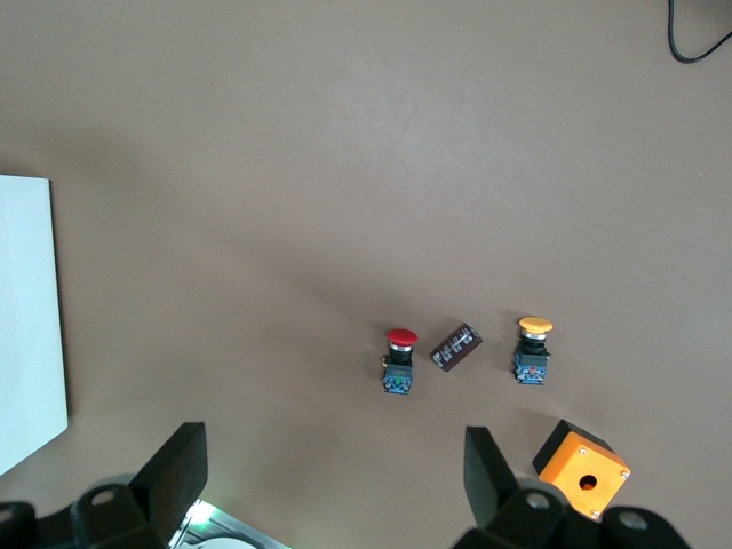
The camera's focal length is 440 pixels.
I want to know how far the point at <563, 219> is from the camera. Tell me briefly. In camera coordinates, the point at <563, 219> has a depth of 53.8 cm.
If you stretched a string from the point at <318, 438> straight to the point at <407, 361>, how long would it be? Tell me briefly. As the crow flies, the point at <318, 438> to the point at <407, 361> is 17.7 cm.
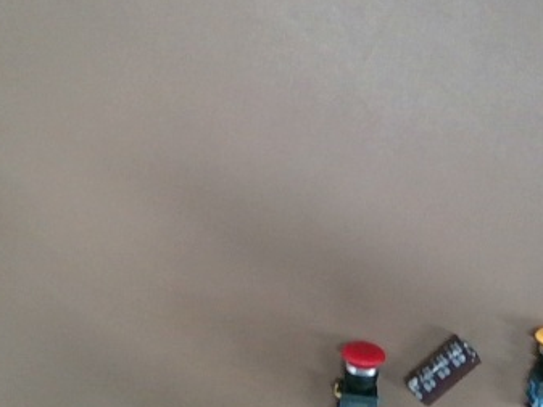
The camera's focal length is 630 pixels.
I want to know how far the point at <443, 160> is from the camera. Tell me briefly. In camera coordinates, the point at <443, 160> has a depth of 52.3 cm.
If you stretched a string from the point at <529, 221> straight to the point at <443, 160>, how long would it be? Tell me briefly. As the crow flies, the point at <529, 221> to the point at <443, 160> is 8.9 cm.
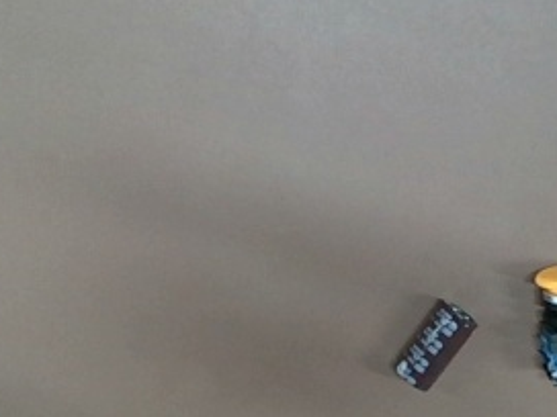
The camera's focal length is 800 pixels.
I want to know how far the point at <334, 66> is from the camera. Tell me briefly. In camera coordinates, the point at <334, 66> has a depth of 54.9 cm.
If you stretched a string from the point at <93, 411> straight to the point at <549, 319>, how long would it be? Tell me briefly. As the crow flies, the point at <93, 411> to the point at <549, 319> is 34.4 cm.
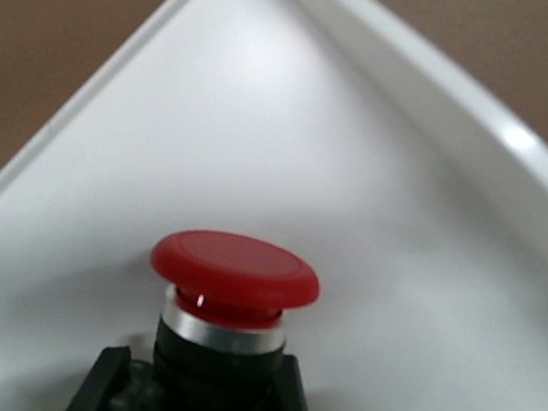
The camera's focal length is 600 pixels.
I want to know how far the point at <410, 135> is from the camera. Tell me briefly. In camera coordinates, the point at <410, 135> has a depth of 16.4 cm.
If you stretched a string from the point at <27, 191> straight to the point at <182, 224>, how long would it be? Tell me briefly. As the crow flies, the point at <27, 191> to the point at <182, 224> is 4.4 cm.
